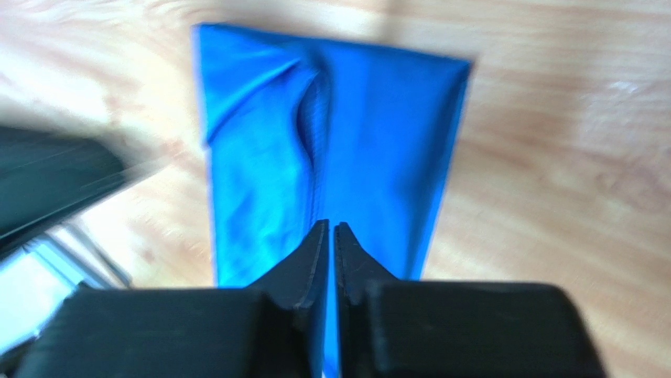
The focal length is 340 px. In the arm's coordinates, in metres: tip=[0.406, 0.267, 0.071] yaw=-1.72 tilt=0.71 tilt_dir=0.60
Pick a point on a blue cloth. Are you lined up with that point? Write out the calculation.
Blue cloth: at (332, 113)
Where the gripper would land if it went straight down: (374, 190)
Error right in the image ≈ -0.026 m
Error up in the image ≈ 0.041 m
Image right, in the arm's axes = (cos(yaw), sin(yaw)) = (cos(-1.72), sin(-1.72)) = (-0.149, -0.989)
Image up, in the arm's axes = (-sin(yaw), cos(yaw)) = (0.989, -0.149)
Move = error right × image right + error up × image up = -0.026 × (-0.149, -0.989) + 0.041 × (0.989, -0.149) = (0.044, 0.020) m
Goal = tip + move = (0.406, 0.267) + (0.044, 0.020) = (0.450, 0.287) m
Length of the move = √(0.044² + 0.020²) = 0.048 m
Lined up (within 0.02 m)? 0.048 ≥ 0.02, so no
